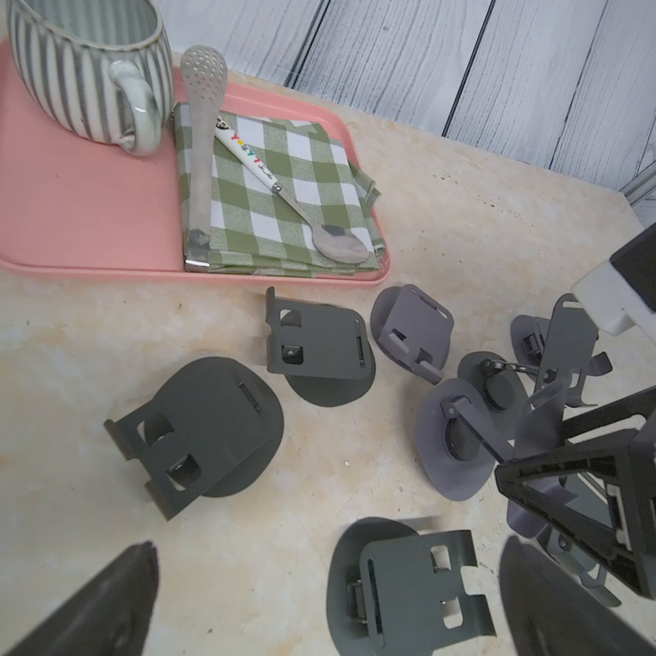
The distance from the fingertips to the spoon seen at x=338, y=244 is 254 mm.
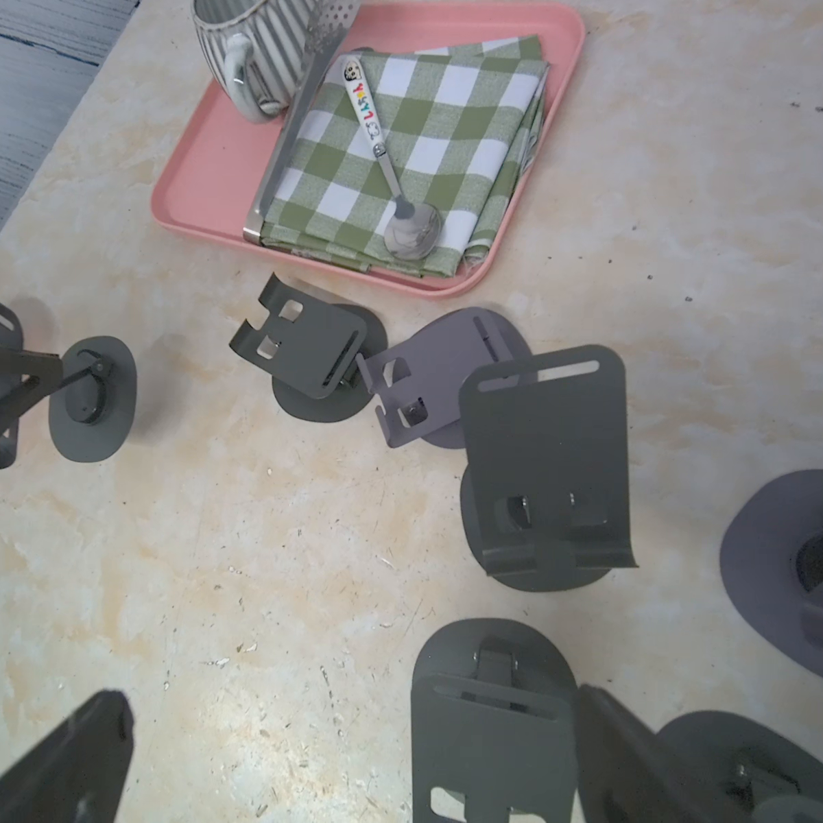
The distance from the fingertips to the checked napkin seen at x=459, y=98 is 359 mm.
